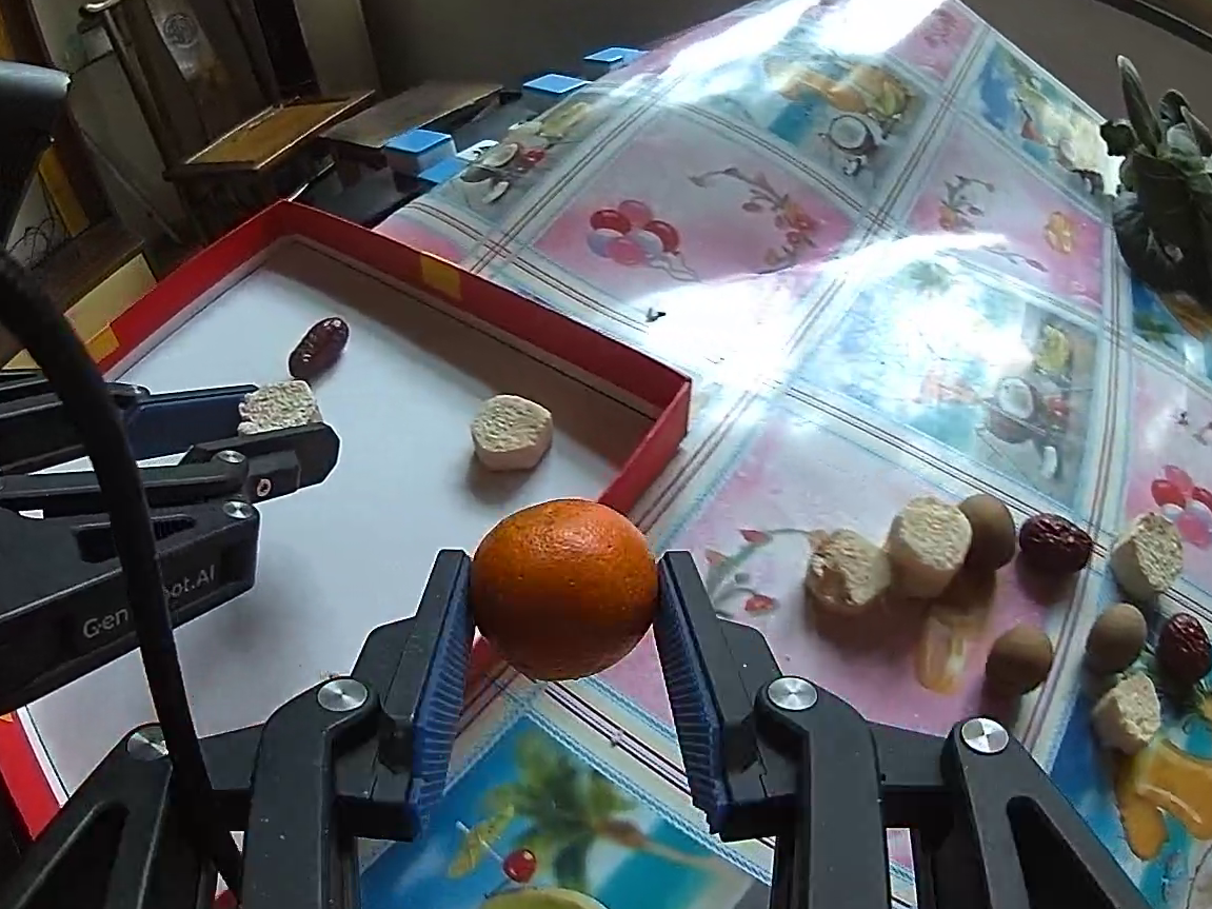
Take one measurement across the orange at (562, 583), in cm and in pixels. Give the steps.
True size ≈ 3.2 cm
Edges: (546, 503), (581, 675)
Apparent size = sqrt((581 - 546)^2 + (675 - 503)^2) = 176 px
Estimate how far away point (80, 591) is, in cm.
8.1
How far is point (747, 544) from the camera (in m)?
0.203
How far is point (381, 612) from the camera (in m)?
0.195
